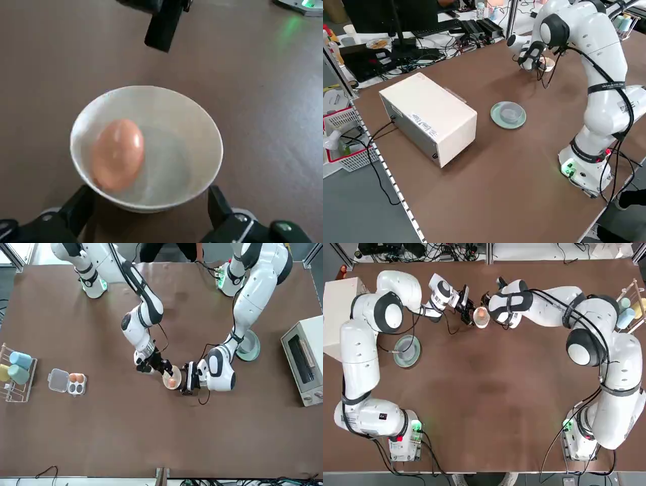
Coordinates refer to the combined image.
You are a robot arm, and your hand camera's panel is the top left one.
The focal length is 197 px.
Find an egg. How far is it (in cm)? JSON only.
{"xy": [117, 153], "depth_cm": 14.7}
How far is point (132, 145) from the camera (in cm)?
15.2
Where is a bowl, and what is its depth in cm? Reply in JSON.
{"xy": [199, 127], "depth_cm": 18.4}
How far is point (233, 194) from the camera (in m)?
0.18
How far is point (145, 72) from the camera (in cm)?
28.8
